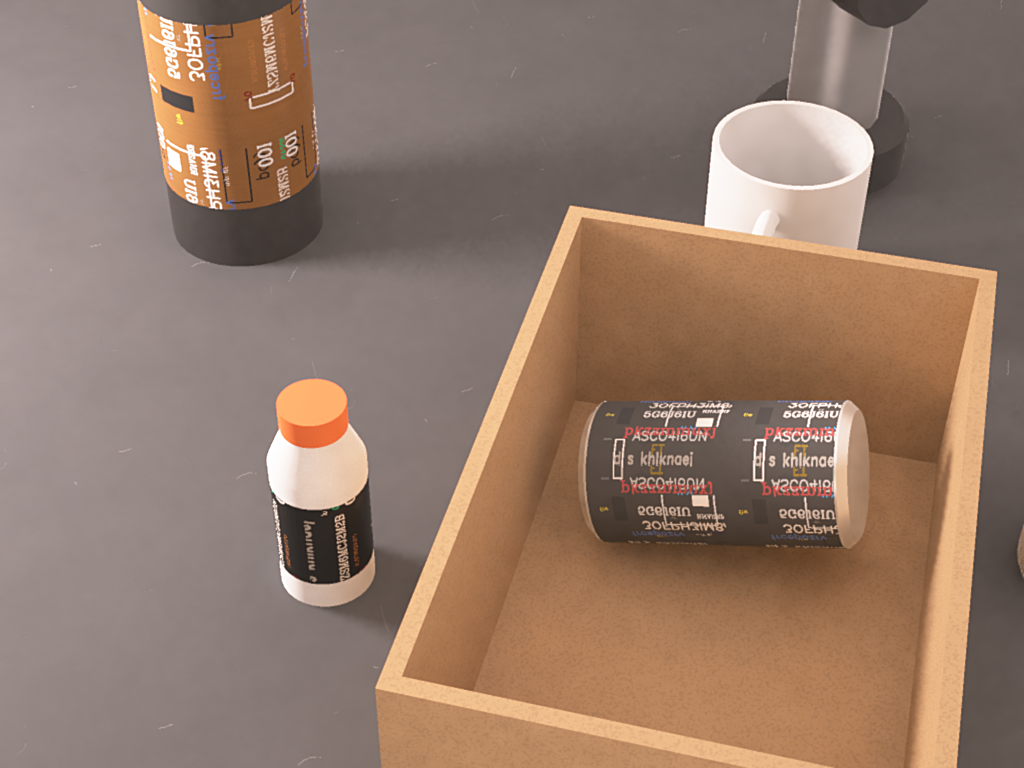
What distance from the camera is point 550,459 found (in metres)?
0.849

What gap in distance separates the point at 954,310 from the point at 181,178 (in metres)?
0.426

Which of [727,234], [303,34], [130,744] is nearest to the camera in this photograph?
[130,744]

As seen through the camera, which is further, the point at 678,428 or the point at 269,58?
the point at 269,58

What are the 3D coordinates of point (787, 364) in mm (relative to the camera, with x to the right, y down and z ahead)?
(135, -10, 843)

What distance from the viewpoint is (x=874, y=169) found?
1.021m

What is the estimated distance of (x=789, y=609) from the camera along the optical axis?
788 millimetres

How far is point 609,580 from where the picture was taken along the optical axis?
801mm

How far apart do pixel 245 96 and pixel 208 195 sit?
2.71 inches

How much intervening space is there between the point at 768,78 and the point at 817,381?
1.162 ft

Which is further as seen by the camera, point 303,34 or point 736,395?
point 303,34

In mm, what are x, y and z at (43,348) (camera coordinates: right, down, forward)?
(-252, -19, 929)

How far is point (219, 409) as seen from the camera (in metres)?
0.893

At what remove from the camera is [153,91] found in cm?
93.5

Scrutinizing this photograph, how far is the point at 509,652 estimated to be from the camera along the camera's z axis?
0.768 meters

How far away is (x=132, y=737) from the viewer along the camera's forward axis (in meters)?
0.737

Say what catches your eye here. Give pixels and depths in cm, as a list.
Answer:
- bottle (320,496): 74.5 cm

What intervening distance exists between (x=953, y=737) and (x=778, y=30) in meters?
0.696
